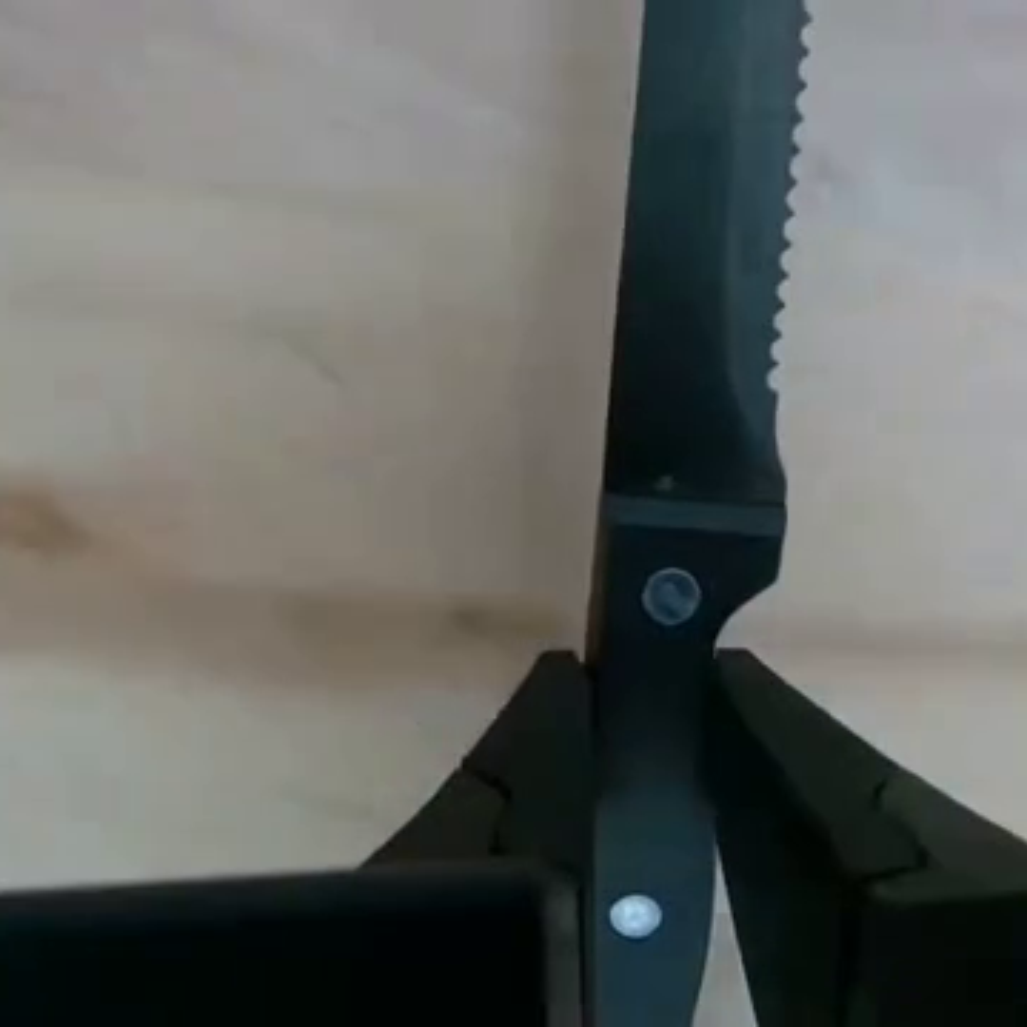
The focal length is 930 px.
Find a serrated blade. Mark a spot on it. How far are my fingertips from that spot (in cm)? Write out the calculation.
Where the fingertips would meet: pixel (649, 684), depth ≈ 11.0 cm
Serrated blade: pixel (691, 415), depth ≈ 9.8 cm
Ahead = object depth - fingertip depth = 9.8 - 11.0 = -1.2 cm
Right of the fingertips ≈ 0.3 cm
Down from the fingertips ≈ -3.0 cm
Total distance = √(ahead² + right² + down²) = √((-1.2)² + 0.3² + (-3.0)²) = 3.2 cm
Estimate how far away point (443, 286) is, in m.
0.118
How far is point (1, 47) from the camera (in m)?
0.105
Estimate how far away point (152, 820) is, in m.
0.124
